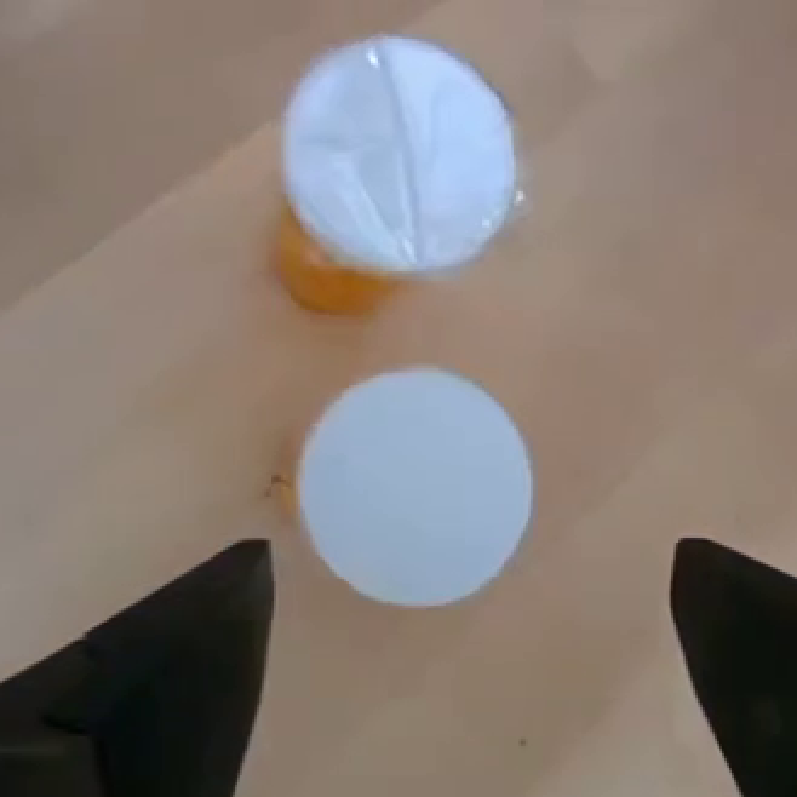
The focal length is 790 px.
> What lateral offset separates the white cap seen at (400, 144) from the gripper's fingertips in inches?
Left by 0.4 in.
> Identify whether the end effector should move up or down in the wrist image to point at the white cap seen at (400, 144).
Up.
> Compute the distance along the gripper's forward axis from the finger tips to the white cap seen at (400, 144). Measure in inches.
2.3 in.
